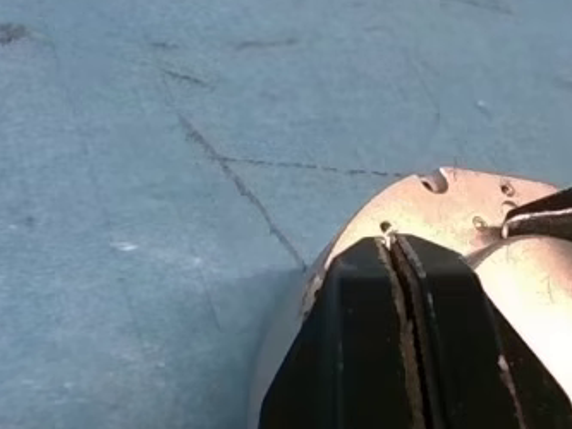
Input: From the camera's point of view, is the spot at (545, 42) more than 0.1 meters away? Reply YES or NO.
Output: YES
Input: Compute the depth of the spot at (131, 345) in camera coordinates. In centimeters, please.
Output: 13.7 centimeters
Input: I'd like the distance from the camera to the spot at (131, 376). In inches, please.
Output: 5.3 inches
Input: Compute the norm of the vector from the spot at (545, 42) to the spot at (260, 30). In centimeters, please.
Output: 12.7 centimeters
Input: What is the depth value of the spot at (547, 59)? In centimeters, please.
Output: 25.6 centimeters
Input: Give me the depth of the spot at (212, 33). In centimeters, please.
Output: 19.3 centimeters
